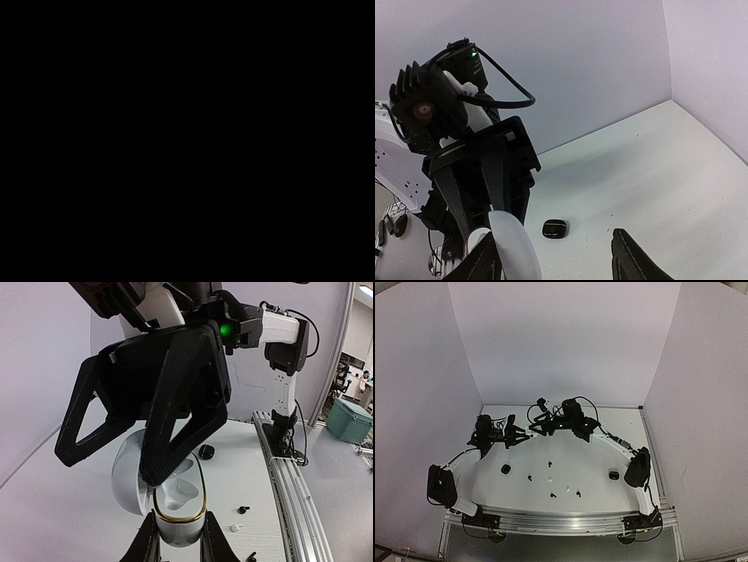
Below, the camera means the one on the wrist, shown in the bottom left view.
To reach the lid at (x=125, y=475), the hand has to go left.
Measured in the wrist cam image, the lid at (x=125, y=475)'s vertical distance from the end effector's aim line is 3.2 cm up.
